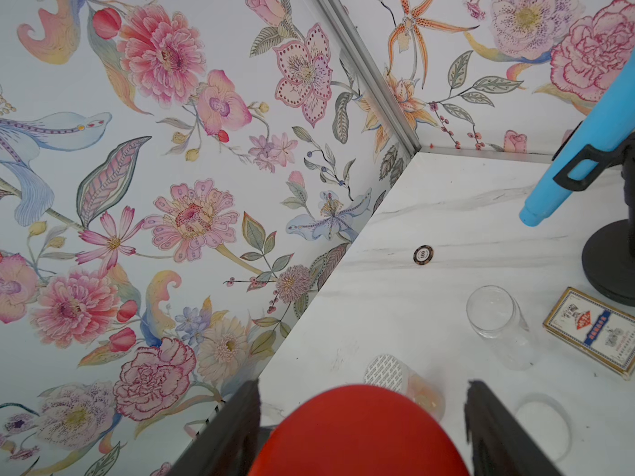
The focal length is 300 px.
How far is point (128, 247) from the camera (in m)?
0.526
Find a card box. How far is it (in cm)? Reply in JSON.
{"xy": [598, 332], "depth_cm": 34.7}
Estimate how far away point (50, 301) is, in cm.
48.2
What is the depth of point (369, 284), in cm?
62.3
